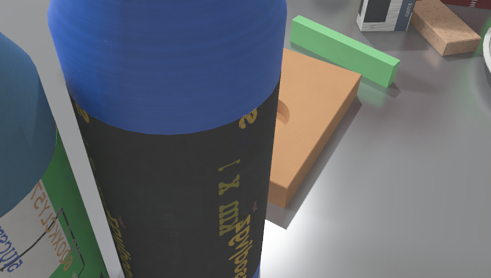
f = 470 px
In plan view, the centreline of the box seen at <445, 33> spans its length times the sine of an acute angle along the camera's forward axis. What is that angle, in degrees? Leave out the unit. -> 74
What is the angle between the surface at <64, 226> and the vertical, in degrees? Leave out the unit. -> 0
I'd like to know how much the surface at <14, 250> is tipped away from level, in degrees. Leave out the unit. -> 90
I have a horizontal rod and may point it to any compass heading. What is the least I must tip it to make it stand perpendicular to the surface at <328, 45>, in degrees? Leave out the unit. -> 0
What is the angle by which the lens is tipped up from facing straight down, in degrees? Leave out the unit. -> 45
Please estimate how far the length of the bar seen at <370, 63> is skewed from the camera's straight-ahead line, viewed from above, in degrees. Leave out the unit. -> 51
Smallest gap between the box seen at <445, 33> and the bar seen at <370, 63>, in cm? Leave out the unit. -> 5.4
